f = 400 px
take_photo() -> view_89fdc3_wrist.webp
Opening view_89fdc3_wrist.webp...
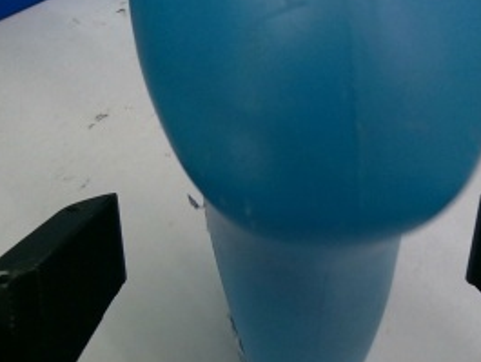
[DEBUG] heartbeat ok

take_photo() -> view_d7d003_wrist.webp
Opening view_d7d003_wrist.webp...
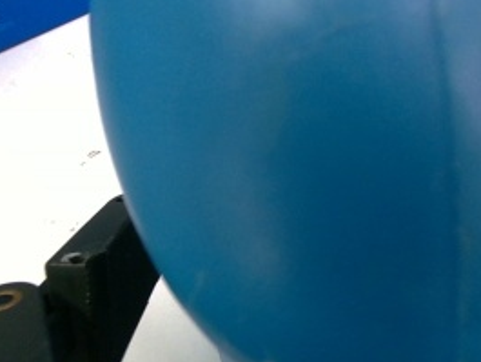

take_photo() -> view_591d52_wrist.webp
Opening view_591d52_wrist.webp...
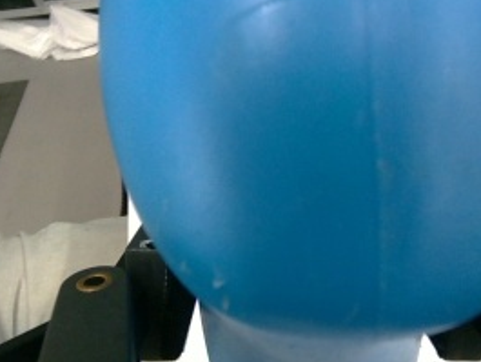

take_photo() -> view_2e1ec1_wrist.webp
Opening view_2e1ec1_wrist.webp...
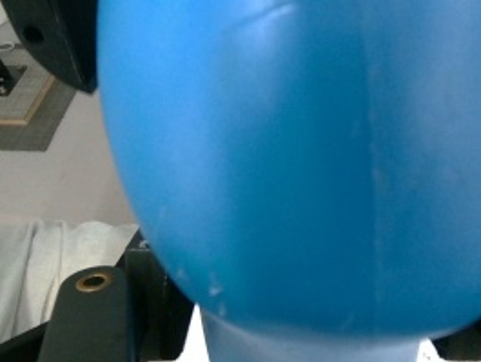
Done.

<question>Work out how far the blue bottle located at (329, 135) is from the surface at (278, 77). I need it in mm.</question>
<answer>9 millimeters</answer>
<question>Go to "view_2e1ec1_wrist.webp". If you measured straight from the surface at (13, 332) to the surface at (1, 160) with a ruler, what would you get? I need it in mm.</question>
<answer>1015 millimeters</answer>
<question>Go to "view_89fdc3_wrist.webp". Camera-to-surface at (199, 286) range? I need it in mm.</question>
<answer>196 millimeters</answer>
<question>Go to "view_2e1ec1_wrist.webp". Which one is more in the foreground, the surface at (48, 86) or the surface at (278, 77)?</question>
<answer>the surface at (278, 77)</answer>
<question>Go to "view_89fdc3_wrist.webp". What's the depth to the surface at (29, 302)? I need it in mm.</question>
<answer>64 millimeters</answer>
